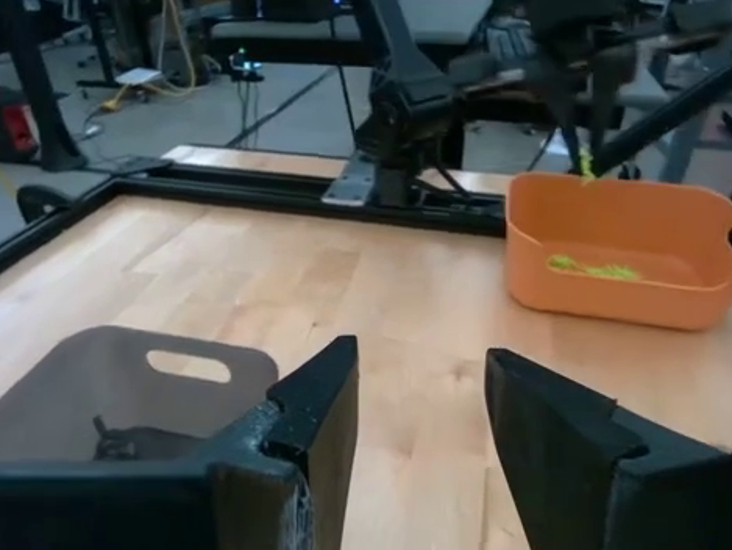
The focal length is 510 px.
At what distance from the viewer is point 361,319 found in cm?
44.9

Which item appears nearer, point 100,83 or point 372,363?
point 372,363

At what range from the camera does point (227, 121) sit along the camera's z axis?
12.453 feet

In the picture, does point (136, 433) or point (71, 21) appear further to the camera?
point (71, 21)

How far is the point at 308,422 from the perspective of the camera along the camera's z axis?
6.8 centimetres

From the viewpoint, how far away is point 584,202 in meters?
0.510

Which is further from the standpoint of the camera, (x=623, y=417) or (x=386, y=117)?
(x=386, y=117)

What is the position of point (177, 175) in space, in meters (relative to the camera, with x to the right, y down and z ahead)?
(-0.256, -0.134, 0.690)

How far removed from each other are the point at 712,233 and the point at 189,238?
1.762 ft

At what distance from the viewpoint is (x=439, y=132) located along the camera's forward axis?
0.551 m

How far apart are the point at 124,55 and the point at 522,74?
5091mm

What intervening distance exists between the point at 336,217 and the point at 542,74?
0.309 m

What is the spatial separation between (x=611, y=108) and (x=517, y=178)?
0.141 metres

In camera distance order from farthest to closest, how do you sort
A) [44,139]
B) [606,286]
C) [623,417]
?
[44,139] > [606,286] > [623,417]

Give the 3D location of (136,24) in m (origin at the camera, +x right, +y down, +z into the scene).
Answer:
(-2.032, -2.219, 4.490)

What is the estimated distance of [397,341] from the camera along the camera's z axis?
16.71 inches

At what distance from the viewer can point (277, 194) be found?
631mm

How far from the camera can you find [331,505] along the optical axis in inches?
2.96

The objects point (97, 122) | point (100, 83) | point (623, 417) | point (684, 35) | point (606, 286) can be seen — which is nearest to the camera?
point (623, 417)

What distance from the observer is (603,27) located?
333 mm

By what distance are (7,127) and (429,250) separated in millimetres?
3468

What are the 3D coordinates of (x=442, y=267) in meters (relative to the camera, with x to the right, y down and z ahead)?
(0.078, -0.007, 0.520)

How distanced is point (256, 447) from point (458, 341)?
37.5 cm
